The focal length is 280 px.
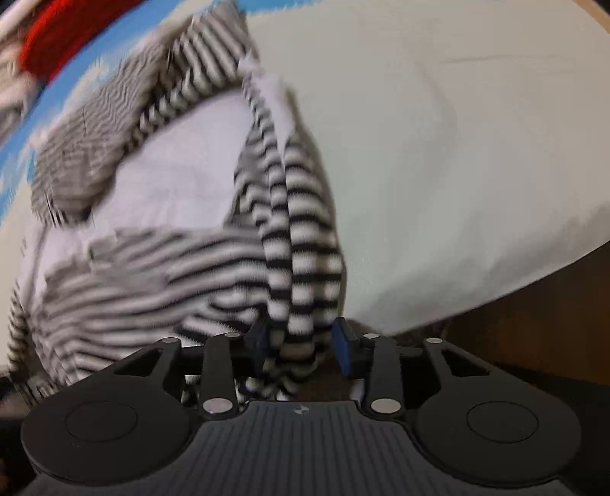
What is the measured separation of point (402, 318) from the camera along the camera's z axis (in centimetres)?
16.7

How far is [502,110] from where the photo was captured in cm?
17.3

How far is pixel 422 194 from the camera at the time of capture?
17.5cm

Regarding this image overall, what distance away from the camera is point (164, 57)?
0.828 ft

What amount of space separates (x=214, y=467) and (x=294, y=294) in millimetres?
106

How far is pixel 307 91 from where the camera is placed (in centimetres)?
22.6

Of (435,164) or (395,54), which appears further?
(395,54)

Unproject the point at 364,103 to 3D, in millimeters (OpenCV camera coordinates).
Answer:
(51, -127, 206)

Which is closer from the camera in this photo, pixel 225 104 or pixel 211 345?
pixel 211 345

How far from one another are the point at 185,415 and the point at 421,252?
15.8 cm

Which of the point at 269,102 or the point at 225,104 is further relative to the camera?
the point at 225,104

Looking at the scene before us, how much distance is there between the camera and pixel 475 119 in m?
0.178

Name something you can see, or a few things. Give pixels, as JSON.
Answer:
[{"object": "red cushion", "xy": [65, 42]}]

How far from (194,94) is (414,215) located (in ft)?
0.778

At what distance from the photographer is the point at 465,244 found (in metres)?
0.161

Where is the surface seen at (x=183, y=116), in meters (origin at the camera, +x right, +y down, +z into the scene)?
(-0.119, -0.143, 0.247)

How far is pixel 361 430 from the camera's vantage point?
0.050 m

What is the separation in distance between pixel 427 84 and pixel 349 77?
0.071m
